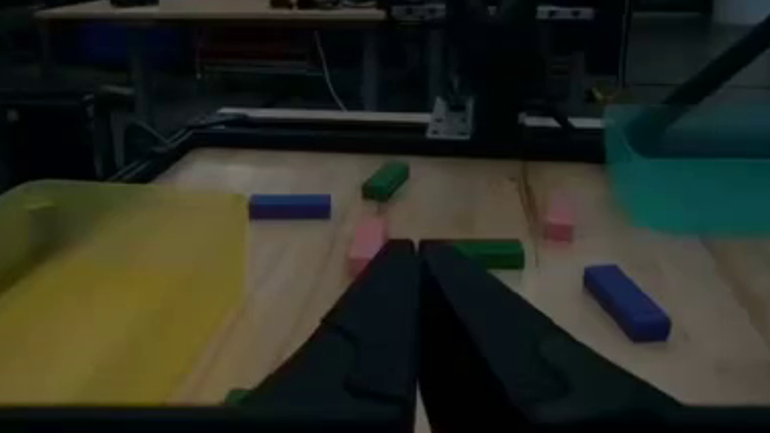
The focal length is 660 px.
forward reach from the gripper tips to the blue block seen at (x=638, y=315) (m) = 0.268
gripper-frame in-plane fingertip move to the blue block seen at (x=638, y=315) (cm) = 16.8 to the right, 18.4 down
